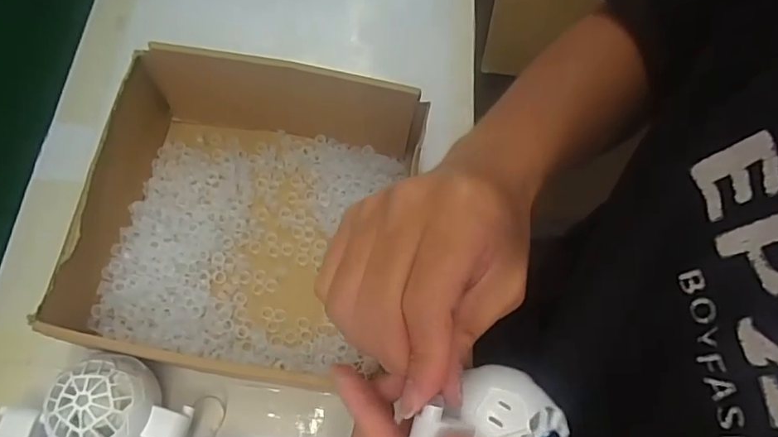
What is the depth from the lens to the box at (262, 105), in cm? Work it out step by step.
Edges: (297, 62), (179, 367)
Actual span across the view ≈ 22.0 cm
Apparent span = √((297 - 179)² + (367 - 62)²) = 327 px
Focal length ≈ 530 px
Distance = focal length · actual span / apparent span = 530 · 22.0 / 327 = 35.7 cm
